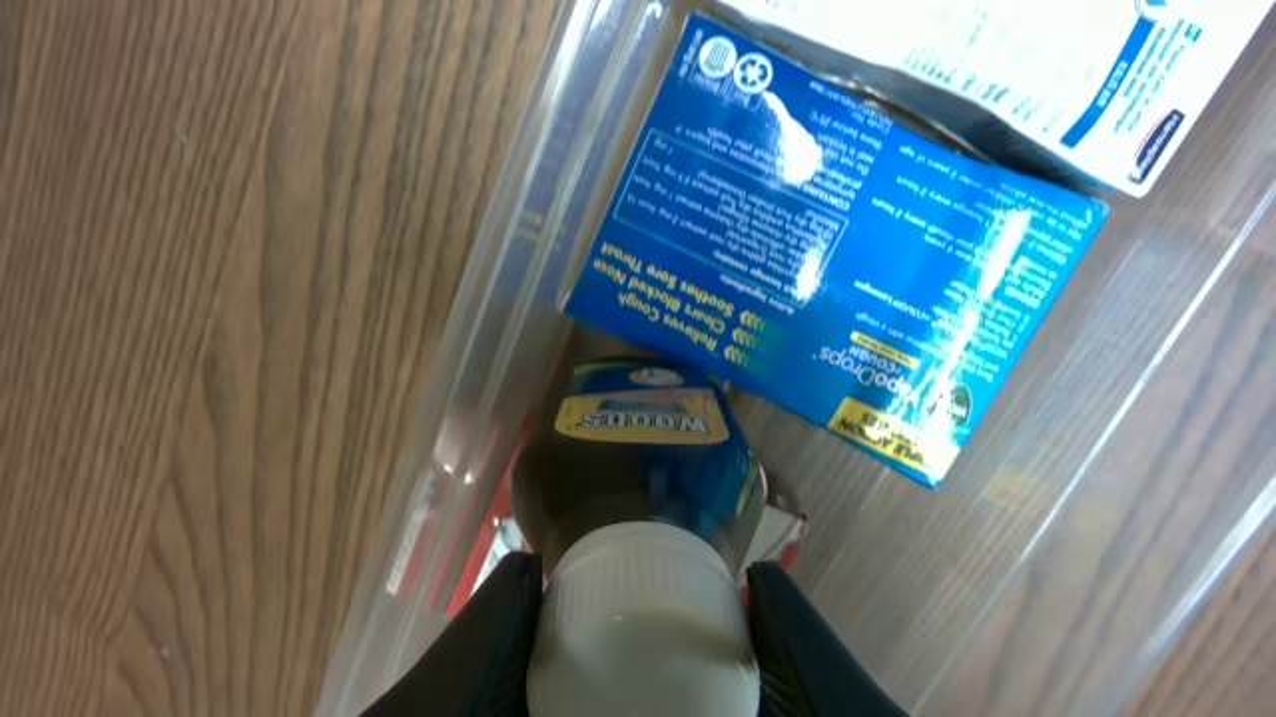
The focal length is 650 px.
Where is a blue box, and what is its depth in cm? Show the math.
Location: (830, 259)
Opposite edges: (629, 162), (1023, 349)
Apparent span = sqrt((1023 - 629)^2 + (349 - 162)^2) = 436 px
Real span: about 10.4 cm
Depth = focal length * real span / apparent span = 650 * 10.4 / 436 = 15.5 cm
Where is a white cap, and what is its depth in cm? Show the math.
Location: (644, 648)
Opposite edges: (541, 619), (744, 619)
Apparent span = 744 - 541 = 203 px
Real span: about 2.5 cm
Depth = focal length * real span / apparent span = 650 * 2.5 / 203 = 8.0 cm
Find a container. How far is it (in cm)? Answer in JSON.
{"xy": [1007, 588], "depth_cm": 21.7}
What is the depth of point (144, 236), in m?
0.216
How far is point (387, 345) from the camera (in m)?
0.217
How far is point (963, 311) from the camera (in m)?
0.153
